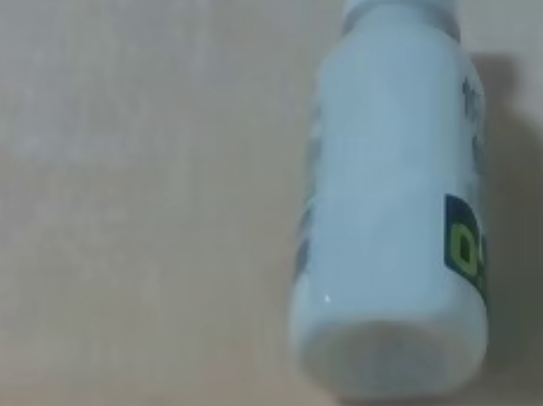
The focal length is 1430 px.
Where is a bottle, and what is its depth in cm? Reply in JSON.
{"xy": [390, 260], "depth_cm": 41.3}
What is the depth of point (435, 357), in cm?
42.4
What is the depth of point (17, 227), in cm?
50.3
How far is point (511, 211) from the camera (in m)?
0.492
